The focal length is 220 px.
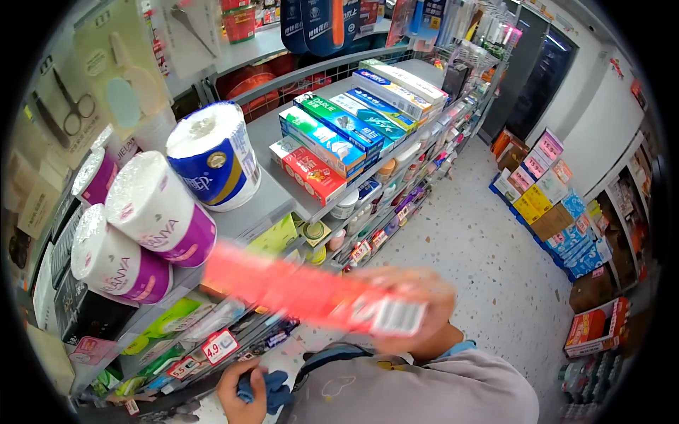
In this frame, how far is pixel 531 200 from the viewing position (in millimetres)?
1478

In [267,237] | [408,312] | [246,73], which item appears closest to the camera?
[408,312]

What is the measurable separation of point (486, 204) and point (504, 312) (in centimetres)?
107.3

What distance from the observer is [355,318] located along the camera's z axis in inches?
5.33

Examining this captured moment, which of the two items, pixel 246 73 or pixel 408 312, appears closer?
pixel 408 312

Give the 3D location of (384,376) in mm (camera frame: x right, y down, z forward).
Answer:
(73, 253, 255)

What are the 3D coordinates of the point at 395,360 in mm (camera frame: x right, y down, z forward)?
(117, 298, 346)

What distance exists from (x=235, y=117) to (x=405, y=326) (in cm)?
25.8

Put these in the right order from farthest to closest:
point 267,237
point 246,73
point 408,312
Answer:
point 246,73 > point 267,237 > point 408,312

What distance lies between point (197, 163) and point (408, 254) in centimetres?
158.6

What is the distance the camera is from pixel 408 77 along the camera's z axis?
17.91 inches

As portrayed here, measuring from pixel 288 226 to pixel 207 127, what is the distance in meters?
0.185

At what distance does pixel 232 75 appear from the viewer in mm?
450

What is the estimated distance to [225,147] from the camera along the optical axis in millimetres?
194

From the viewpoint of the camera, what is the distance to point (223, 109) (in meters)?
0.215

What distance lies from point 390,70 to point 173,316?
0.683 metres

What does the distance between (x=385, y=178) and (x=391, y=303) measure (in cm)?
44.2

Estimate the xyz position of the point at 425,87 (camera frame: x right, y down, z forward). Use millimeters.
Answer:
(217, -299, 437)

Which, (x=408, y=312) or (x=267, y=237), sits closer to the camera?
(x=408, y=312)

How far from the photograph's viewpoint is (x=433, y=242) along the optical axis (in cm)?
162.9

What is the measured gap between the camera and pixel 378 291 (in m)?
0.142

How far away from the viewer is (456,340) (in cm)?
29.9
